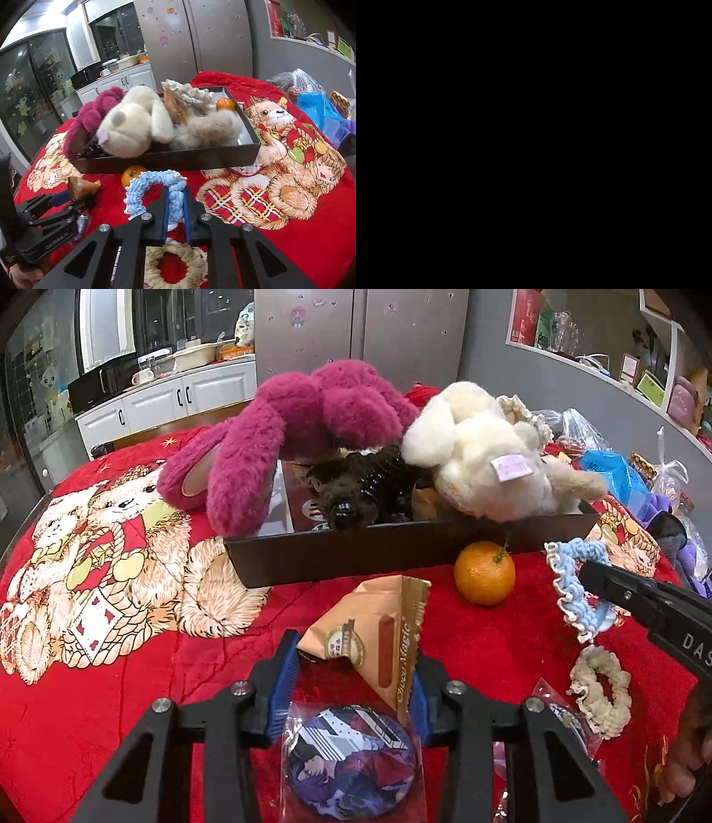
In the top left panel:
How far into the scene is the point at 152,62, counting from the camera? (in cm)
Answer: 96.3 centimetres from the camera.
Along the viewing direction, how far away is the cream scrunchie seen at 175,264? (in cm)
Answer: Looks like 10.1 centimetres.
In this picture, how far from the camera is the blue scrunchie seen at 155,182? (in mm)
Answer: Depth: 131 millimetres.
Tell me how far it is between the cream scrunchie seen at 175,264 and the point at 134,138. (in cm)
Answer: roughly 13.6 centimetres
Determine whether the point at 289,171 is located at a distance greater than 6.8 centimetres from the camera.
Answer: yes
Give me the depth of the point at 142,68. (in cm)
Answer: The camera is 134.7 centimetres from the point at 142,68.
